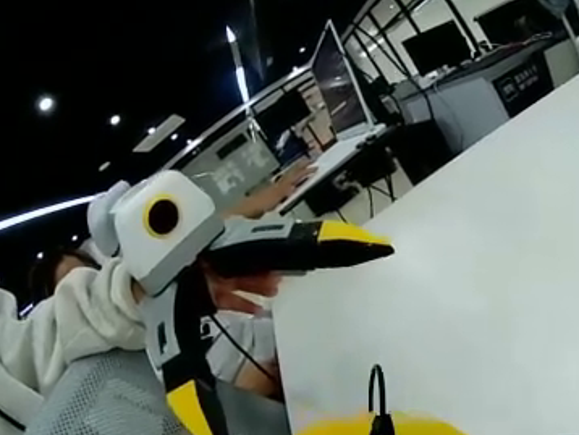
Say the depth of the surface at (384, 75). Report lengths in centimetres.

I'd estimate 429.6 cm.

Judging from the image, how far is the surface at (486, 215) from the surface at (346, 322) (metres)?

approx 0.201 m

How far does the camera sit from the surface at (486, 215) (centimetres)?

It's roughly 34.7 cm from the lens.

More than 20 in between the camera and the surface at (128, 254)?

No.

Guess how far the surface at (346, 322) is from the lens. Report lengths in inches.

It's roughly 14.0 in from the lens.

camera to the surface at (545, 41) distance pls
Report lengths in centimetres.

It's roughly 152.0 cm from the lens.

